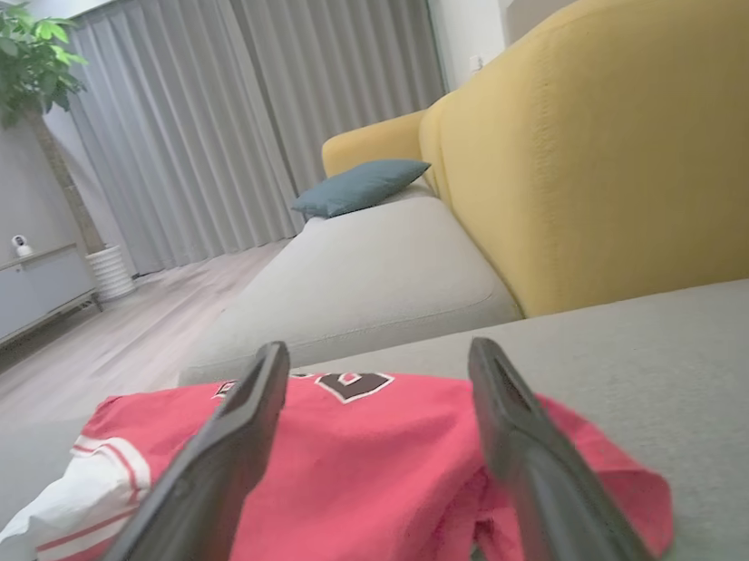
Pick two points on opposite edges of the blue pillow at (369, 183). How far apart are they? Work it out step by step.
Physical size ≈ 52.2 cm
Opposite edges: (302, 212), (421, 161)
Size in pixels = √((421 − 302)² + (212 − 161)²) = 129 px
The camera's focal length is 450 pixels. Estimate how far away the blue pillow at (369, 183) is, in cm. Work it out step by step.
Distance = focal length × physical size / size in pixels = 450 × 52.2 / 129 = 182.1 cm
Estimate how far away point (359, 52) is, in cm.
336.9
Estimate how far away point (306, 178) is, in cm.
373.1
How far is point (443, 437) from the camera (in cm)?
23.4
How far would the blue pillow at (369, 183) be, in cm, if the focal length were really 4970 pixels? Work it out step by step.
Distance = focal length × physical size / size in pixels = 4970 × 52.2 / 129 = 2011.1 cm
